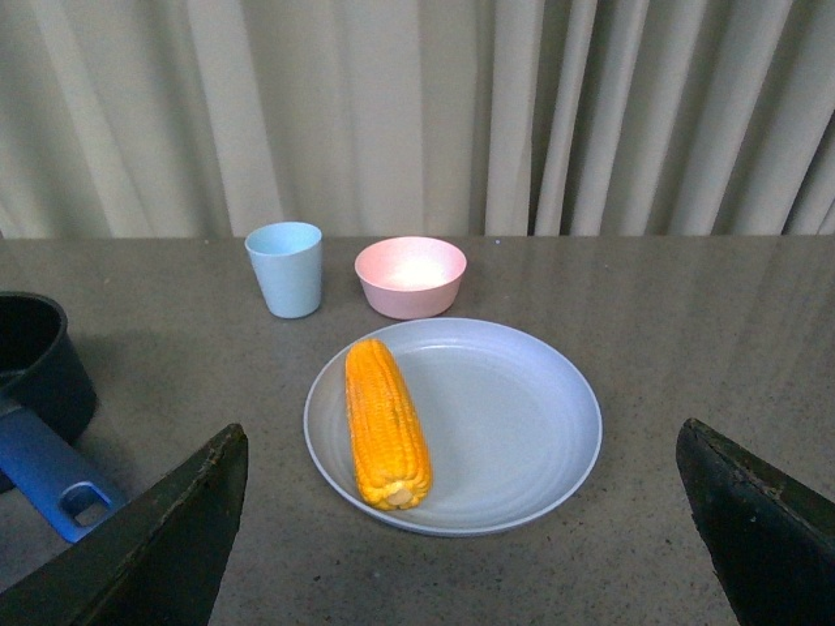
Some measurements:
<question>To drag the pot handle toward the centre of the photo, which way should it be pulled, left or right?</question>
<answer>right</answer>
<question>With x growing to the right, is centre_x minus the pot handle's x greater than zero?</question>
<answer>yes</answer>
